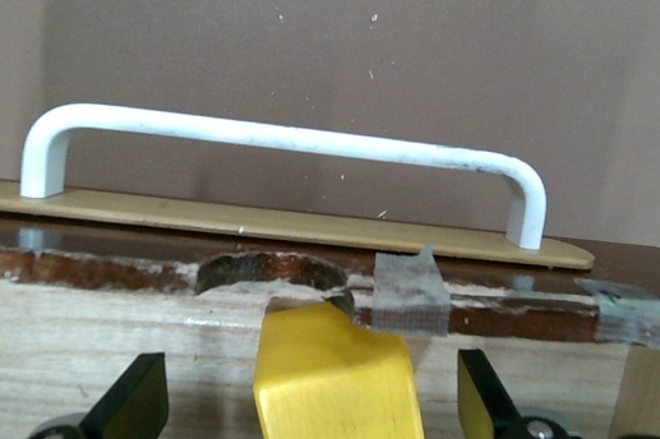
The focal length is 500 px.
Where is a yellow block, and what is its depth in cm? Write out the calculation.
Location: (335, 384)
Opposite edges: (257, 410), (413, 388)
Apparent size = √((413 − 257)² + (410 − 388)²) = 158 px
True size ≈ 4.7 cm
Depth = focal length × true size / apparent size = 500 × 4.7 / 158 = 14.9 cm
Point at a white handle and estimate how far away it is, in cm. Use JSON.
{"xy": [49, 138], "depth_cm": 14.7}
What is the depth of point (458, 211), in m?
0.316
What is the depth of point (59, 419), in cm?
19.4
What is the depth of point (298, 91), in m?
0.293
